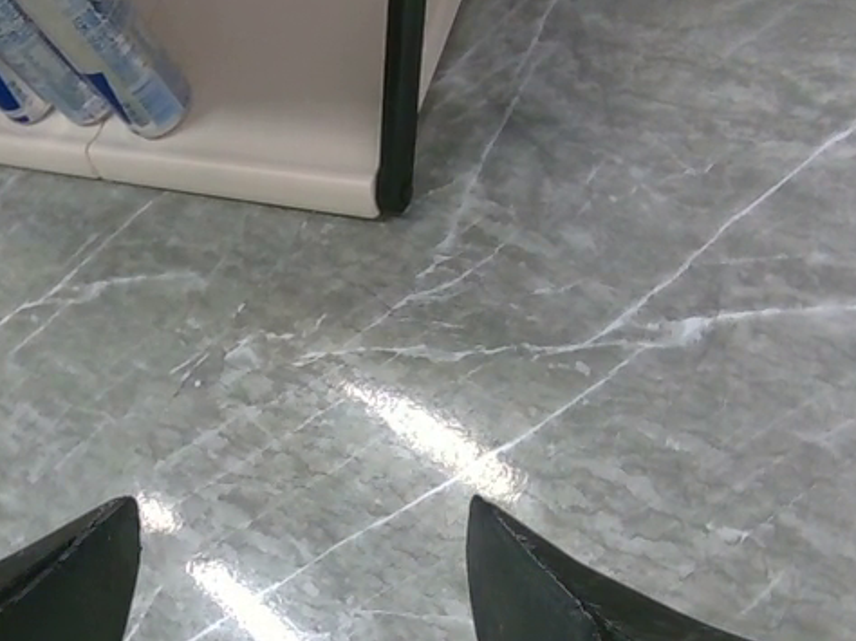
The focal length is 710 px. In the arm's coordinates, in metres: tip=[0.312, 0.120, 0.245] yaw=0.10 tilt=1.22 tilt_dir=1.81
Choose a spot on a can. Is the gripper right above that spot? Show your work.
Can: pixel (100, 35)
Going straight down, the gripper lands at: (481, 600)
Error right in the picture: about -0.179 m
Error up in the picture: about 0.317 m
Picture right, in the arm's axes = (cos(yaw), sin(yaw)) = (cos(0.10), sin(0.10)) = (0.995, 0.100)
Picture up, in the arm's axes = (-sin(yaw), cos(yaw)) = (-0.100, 0.995)
Move = error right * picture right + error up * picture up = -0.179 * (0.995, 0.100) + 0.317 * (-0.100, 0.995) = (-0.210, 0.298) m
New position = tip + move = (0.312, 0.120) + (-0.210, 0.298) = (0.102, 0.418) m
Distance to move = sqrt((-0.210)^2 + 0.298^2) = 0.365 m
Lined up (within 0.02 m)? 0.365 >= 0.02, so no
